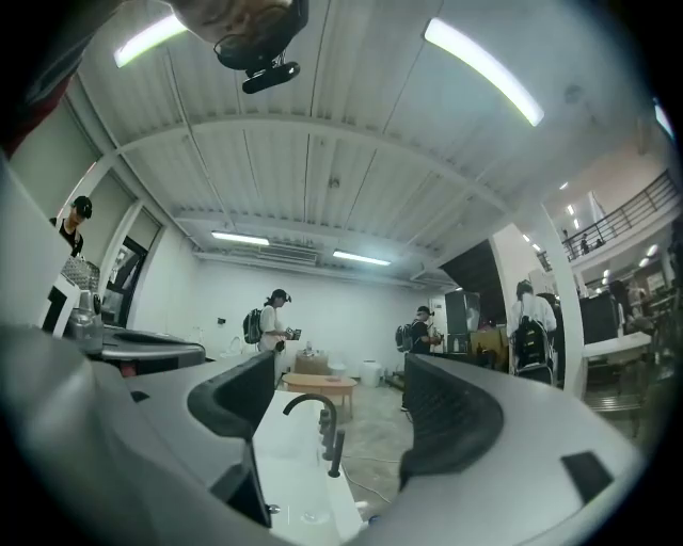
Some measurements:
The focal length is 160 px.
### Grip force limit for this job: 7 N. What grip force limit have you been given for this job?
7 N

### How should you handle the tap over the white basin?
Move its handle gently and avoid pulling on the curved spout.

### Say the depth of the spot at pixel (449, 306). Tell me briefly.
Approximately 2.74 m.

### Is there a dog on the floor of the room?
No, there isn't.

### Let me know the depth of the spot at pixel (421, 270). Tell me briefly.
It's about 3.56 m away.

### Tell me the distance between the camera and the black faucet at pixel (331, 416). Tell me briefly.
0.49 m, roughly.

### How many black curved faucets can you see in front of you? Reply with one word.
One

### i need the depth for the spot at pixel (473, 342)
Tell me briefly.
Maybe 1.88 m.

